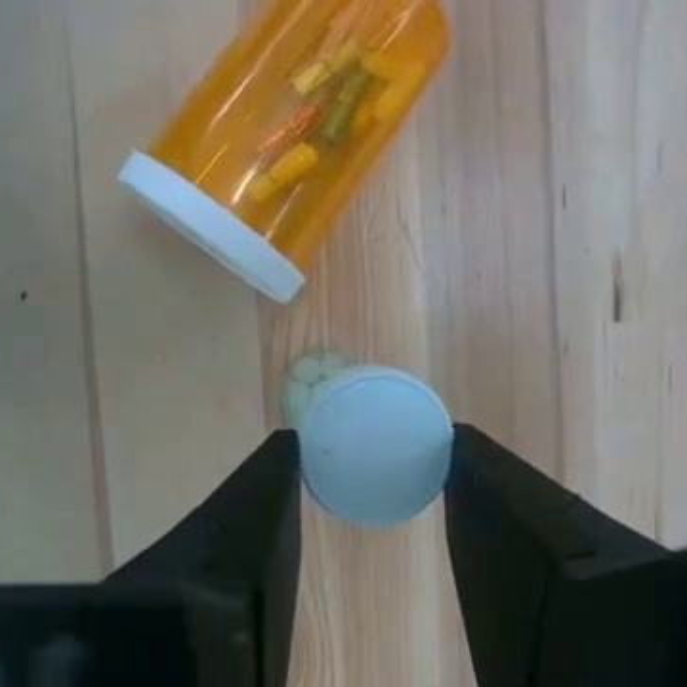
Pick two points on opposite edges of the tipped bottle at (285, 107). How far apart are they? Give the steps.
Real span ~ 3.9 cm
Endpoints: (216, 64), (375, 163)
Apparent span = sqrt((375 - 216)**2 + (163 - 64)**2) = 187 px
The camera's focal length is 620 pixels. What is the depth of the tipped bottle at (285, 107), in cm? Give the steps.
Distance = focal length * real span / apparent span = 620 * 3.9 / 187 = 12.9 cm
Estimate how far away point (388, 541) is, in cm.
16.4
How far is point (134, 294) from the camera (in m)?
0.160
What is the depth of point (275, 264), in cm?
12.1
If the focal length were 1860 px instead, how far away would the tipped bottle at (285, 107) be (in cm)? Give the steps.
Distance = focal length * real span / apparent span = 1860 * 3.9 / 187 = 38.8 cm
